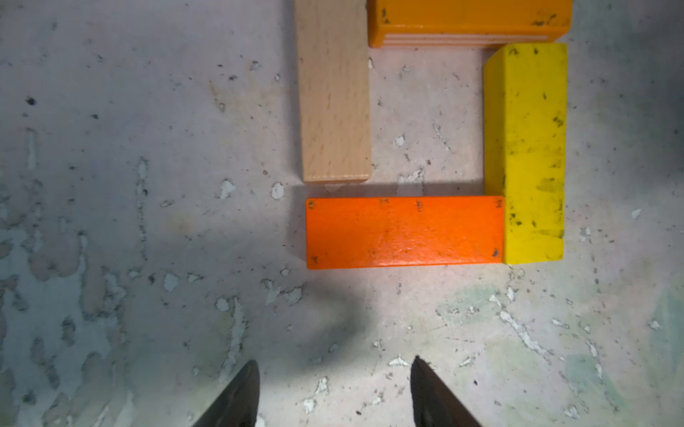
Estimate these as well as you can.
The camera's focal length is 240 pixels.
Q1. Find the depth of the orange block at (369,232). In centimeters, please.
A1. 10.4 centimeters

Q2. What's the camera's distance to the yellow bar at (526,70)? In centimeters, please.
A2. 10.4 centimeters

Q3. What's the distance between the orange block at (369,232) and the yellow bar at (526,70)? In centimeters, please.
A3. 9.5 centimeters

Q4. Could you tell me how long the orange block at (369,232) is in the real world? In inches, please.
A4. 3.5 inches

